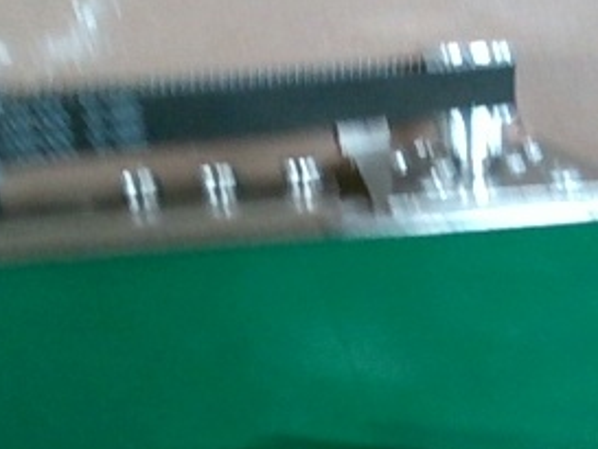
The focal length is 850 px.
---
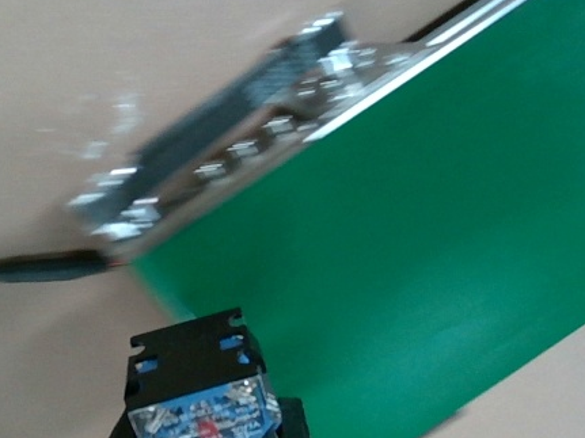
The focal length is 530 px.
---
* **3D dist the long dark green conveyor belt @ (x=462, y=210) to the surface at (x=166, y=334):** 12.7 cm
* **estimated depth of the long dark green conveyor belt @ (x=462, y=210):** 21.2 cm
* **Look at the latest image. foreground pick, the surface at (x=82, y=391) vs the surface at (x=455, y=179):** the surface at (x=455, y=179)
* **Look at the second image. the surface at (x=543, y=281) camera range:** 23.5 cm
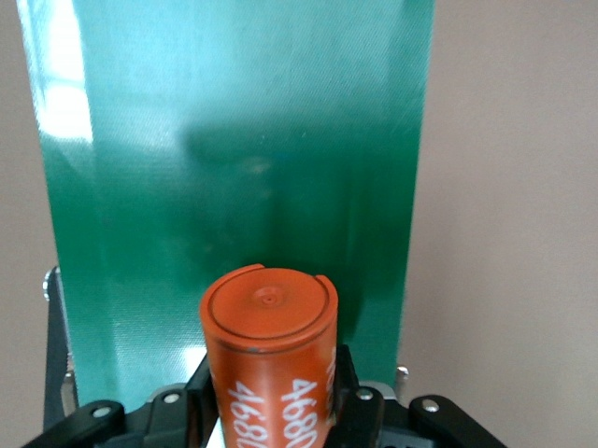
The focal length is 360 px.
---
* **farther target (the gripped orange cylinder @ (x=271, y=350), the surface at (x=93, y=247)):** the surface at (x=93, y=247)
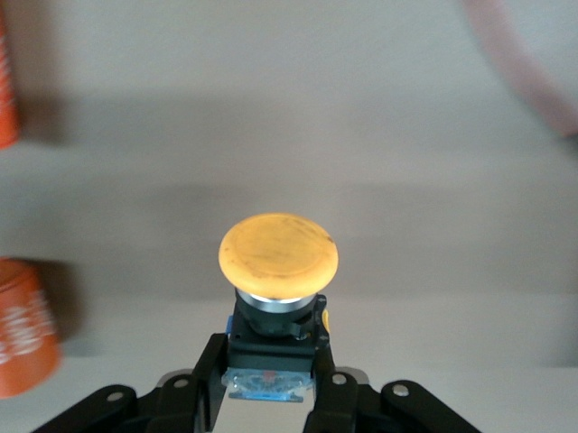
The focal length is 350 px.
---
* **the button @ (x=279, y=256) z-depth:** 11.1 cm
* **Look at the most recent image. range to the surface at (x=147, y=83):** 18.7 cm
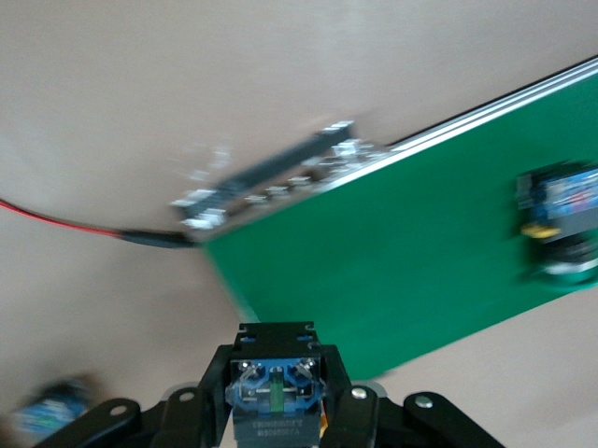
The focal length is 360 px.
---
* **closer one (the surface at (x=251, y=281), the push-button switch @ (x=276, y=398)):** the push-button switch @ (x=276, y=398)
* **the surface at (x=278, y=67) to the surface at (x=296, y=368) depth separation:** 11.8 cm
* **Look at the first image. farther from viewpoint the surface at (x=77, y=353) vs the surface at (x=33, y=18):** the surface at (x=33, y=18)
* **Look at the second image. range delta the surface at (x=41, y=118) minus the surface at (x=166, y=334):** 7.3 cm
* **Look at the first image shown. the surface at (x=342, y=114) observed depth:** 16.9 cm
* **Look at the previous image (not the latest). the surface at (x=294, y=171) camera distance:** 20.8 cm
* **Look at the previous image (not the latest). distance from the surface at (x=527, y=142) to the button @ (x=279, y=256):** 17.6 cm
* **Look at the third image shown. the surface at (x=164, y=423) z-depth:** 9.9 cm
